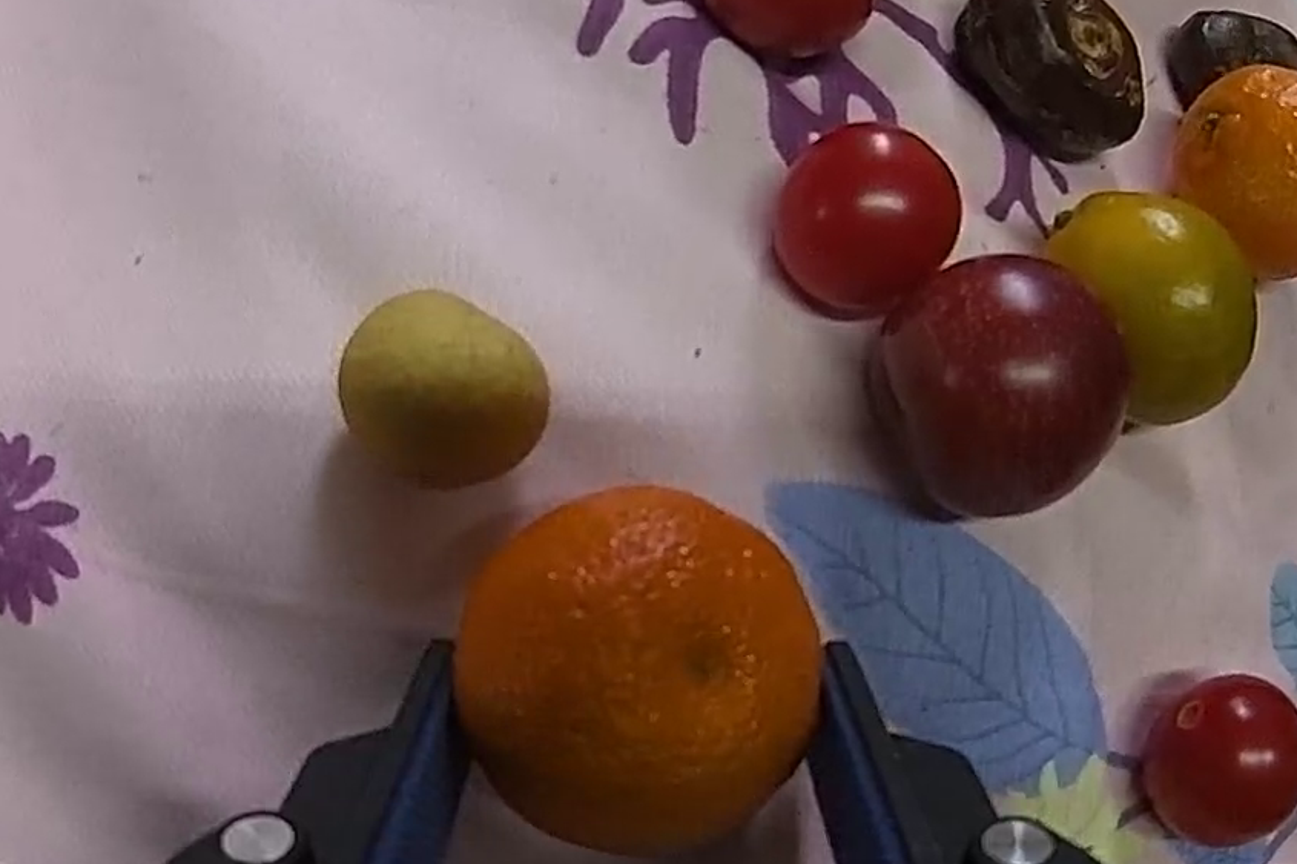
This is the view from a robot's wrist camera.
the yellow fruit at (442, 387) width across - 2.8 centimetres
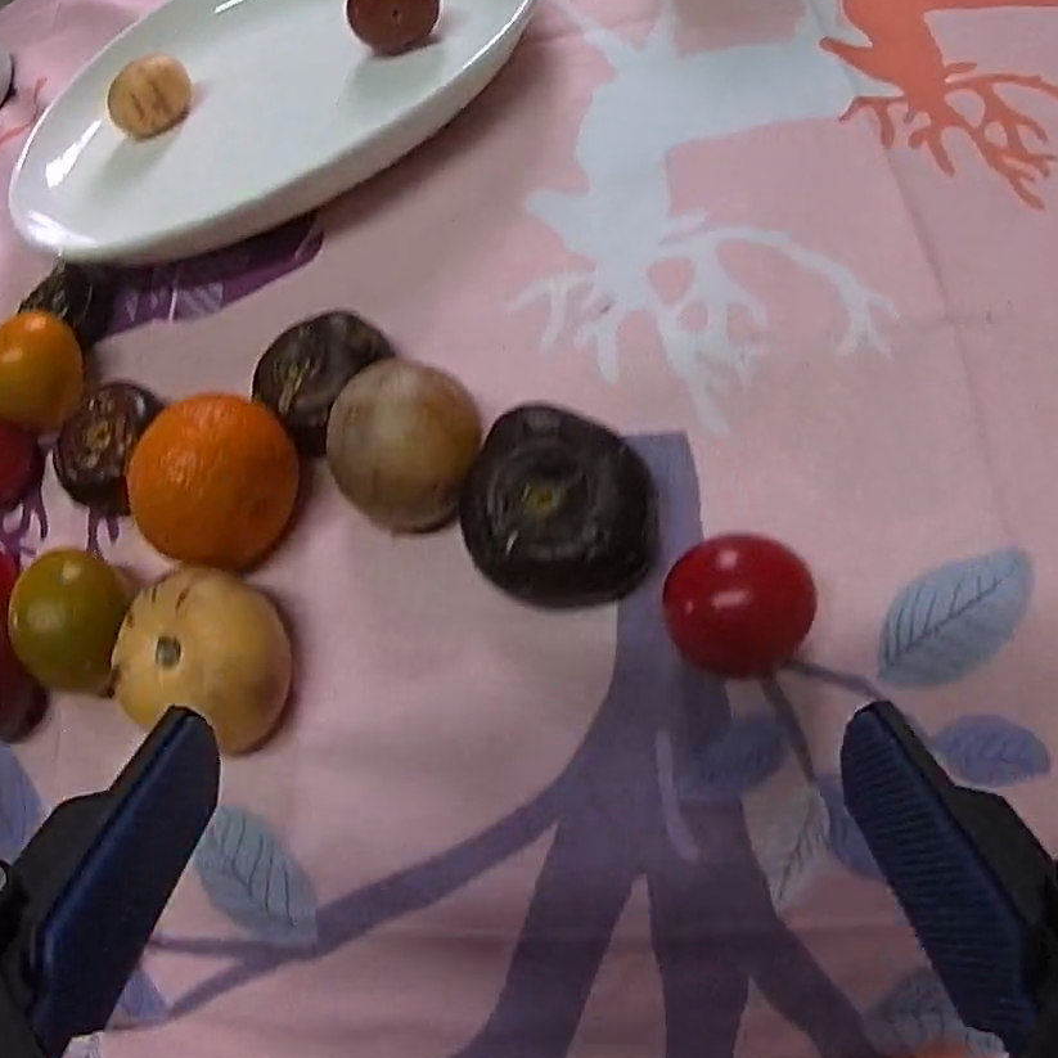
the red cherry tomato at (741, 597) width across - 3.2 centimetres
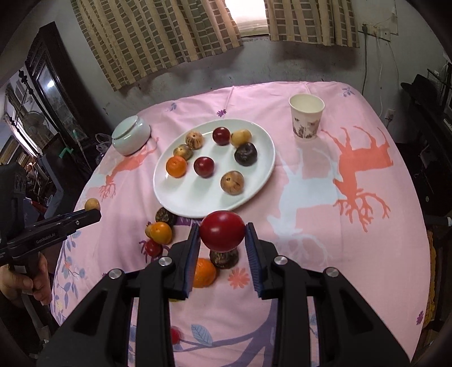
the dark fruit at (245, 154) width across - 4.5 centimetres
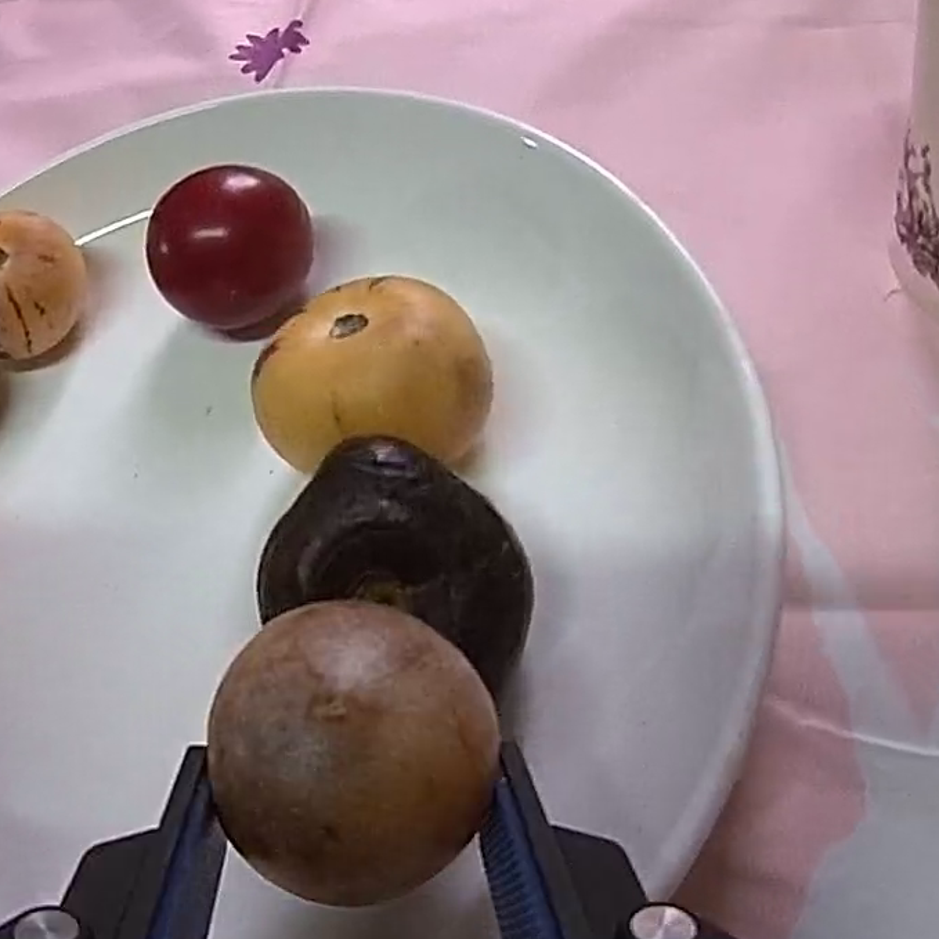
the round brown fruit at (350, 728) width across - 3.8 centimetres
